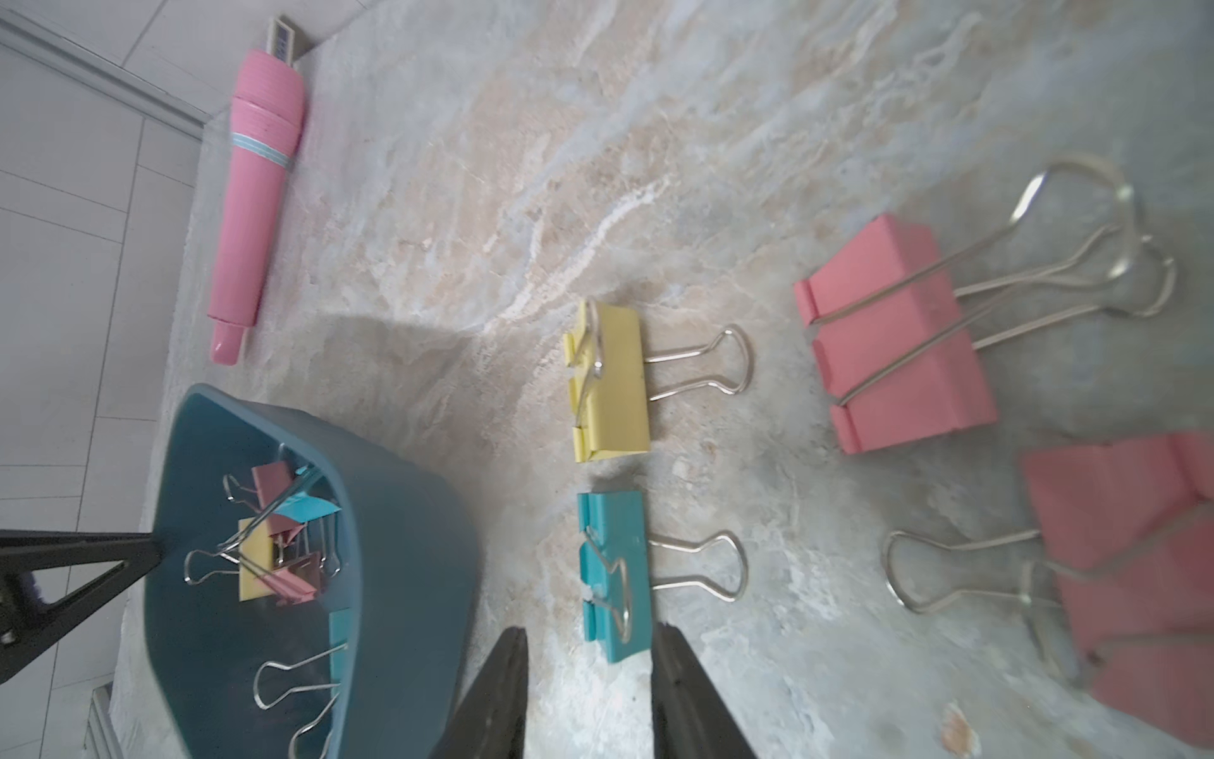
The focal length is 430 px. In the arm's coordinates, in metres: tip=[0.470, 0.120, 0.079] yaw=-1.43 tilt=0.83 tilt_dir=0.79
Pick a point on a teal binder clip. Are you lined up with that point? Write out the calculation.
Teal binder clip: at (617, 610)
Going straight down, the gripper lands at: (691, 588)
Error right in the picture ≈ -0.019 m
Error up in the picture ≈ -0.005 m
Picture right, in the arm's axes = (cos(yaw), sin(yaw)) = (cos(-1.43), sin(-1.43)) = (0.140, -0.990)
Picture up, in the arm's axes = (-sin(yaw), cos(yaw)) = (0.990, 0.140)
Move = error right × picture right + error up × picture up = -0.019 × (0.140, -0.990) + (-0.005) × (0.990, 0.140) = (-0.008, 0.018) m
Target = tip + move = (0.470, 0.120) + (-0.008, 0.018) = (0.462, 0.138) m
Distance to move = √((-0.008)² + 0.018²) = 0.01970 m
Lined up (within 0.02 m)? 0.01970 < 0.02, so yes
